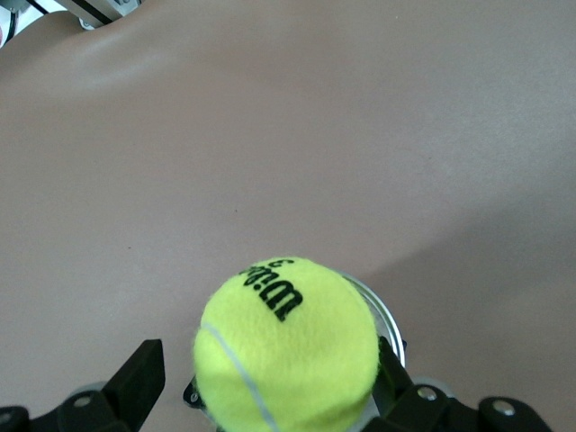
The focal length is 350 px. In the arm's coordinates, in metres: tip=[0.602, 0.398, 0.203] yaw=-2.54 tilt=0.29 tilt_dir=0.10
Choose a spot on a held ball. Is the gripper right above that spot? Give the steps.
Held ball: pixel (286, 346)
Where the gripper would land: (267, 344)
Error right in the image ≈ 0.021 m
Error up in the image ≈ 0.015 m
Image right, in the arm's axes = (cos(yaw), sin(yaw)) = (cos(-2.54), sin(-2.54)) = (-0.824, -0.566)
Image up, in the arm's axes = (-sin(yaw), cos(yaw)) = (0.566, -0.824)
Move = error right × image right + error up × image up = 0.021 × (-0.824, -0.566) + 0.015 × (0.566, -0.824) = (-0.009, -0.024) m
Goal = tip + move = (0.602, 0.398) + (-0.009, -0.024) = (0.593, 0.374) m
Distance to move = √((-0.009)² + (-0.024)²) = 0.026 m
Lined up (within 0.02 m)? 0.026 ≥ 0.02, so no
